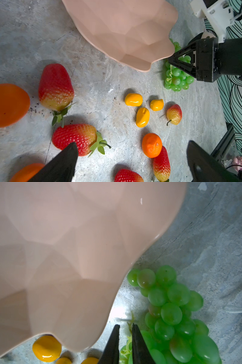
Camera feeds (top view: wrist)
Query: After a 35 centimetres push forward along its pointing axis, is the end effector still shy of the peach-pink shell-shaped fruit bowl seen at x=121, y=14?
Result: Nope.
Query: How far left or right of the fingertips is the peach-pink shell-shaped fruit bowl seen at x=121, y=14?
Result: Left: 2.4 centimetres.
